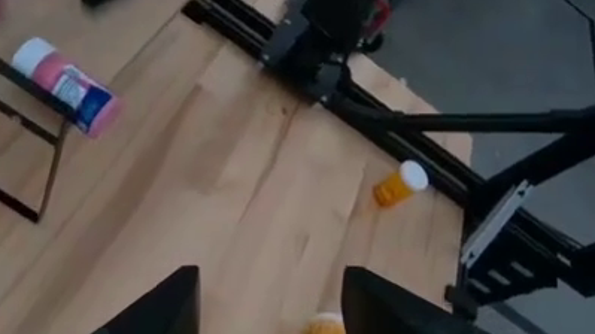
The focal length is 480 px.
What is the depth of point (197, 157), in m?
0.608
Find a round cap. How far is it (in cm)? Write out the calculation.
Pixel: (38, 48)
Endpoints: (18, 70), (45, 40)
Apparent span = √((45 - 18)² + (70 - 40)²) = 40 px
True span ≈ 3.0 cm
Distance = focal length · true span / apparent span = 480 · 3.0 / 40 = 36.0 cm
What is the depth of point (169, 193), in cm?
56.6
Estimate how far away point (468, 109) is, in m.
2.795
